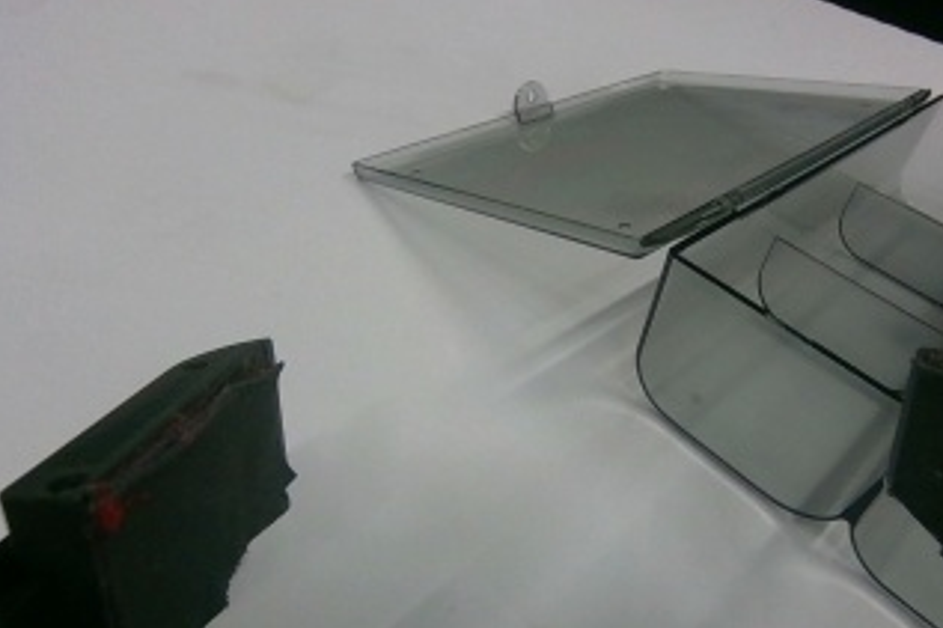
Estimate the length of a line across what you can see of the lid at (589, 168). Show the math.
Actual size ≈ 15.0 cm
Endpoints: (390, 187), (855, 145)
Size in pixels = √((855 - 390)² + (187 - 145)²) = 467 px
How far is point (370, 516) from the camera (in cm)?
13.7
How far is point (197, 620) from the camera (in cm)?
6.9
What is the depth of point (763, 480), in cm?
15.2
